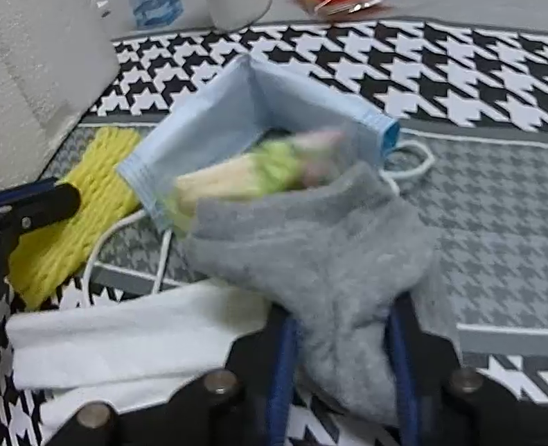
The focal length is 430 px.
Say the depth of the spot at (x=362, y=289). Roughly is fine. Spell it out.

Eleven centimetres.

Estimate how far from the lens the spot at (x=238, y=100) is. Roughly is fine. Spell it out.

Twenty-one centimetres.

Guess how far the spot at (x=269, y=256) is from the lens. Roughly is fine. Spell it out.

Twelve centimetres.

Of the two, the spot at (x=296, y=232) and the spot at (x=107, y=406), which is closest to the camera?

The spot at (x=107, y=406).

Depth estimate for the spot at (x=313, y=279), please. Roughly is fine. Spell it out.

Eleven centimetres.

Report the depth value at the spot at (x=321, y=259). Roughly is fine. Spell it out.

Twelve centimetres.

